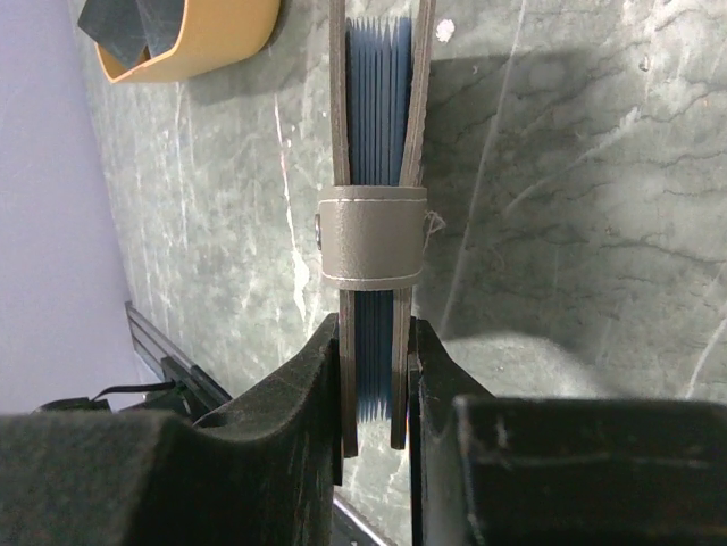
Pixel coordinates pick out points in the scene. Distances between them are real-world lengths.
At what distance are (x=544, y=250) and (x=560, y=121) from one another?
3.5 cm

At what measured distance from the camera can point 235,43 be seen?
219 millimetres

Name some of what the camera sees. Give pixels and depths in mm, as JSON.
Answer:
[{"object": "card holder", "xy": [373, 233], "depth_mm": 101}]

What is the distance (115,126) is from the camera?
544 mm

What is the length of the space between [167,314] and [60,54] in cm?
36.6

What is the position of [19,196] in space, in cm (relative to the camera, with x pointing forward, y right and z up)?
(62.6, -41.4, 9.3)

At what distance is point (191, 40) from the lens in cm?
20.8

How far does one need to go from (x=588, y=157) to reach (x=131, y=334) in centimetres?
72.4

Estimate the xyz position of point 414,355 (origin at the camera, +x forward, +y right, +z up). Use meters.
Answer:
(0.118, 0.012, -0.020)

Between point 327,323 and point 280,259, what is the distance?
135 millimetres

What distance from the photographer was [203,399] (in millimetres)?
447

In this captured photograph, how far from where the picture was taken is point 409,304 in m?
0.111

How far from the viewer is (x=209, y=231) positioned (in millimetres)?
365

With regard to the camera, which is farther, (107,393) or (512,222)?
(107,393)

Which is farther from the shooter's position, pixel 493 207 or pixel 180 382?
pixel 180 382

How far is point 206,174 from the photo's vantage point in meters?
0.345

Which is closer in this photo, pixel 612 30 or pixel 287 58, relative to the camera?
pixel 612 30

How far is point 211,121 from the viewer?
0.316 m
